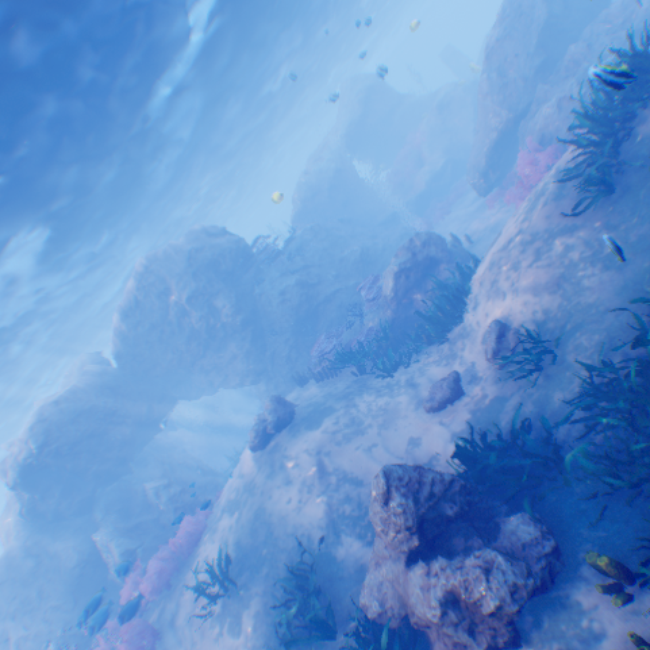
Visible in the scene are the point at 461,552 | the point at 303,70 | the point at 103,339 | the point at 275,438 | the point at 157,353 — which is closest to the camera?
the point at 461,552

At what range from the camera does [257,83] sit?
83.9 feet

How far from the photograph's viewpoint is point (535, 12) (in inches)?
706

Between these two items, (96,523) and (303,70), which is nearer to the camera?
(96,523)

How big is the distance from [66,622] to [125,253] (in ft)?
64.3

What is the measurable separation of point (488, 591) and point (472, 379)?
610 centimetres

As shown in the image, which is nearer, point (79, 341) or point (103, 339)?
point (79, 341)

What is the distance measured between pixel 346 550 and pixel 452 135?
90.5 feet

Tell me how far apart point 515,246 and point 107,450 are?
54.6 feet

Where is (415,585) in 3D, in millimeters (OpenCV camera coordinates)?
(1369, 3909, 6100)

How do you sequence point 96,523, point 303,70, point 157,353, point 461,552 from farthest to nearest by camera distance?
1. point 303,70
2. point 157,353
3. point 96,523
4. point 461,552

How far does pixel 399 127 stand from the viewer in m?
33.1

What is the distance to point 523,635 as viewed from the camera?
17.8 feet

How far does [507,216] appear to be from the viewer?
1730 cm

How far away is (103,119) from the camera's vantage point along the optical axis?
15.4m

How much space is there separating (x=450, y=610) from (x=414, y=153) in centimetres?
2961

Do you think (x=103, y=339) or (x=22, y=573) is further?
(x=103, y=339)

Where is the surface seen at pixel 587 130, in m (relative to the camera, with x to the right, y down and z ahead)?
(5.51, -4.04, 8.86)

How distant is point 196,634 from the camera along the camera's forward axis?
10692 mm

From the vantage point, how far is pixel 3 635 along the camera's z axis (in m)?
14.4

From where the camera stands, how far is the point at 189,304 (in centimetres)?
1943

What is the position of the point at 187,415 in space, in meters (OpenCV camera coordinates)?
(-9.76, 6.65, 31.91)

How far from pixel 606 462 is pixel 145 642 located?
12031mm
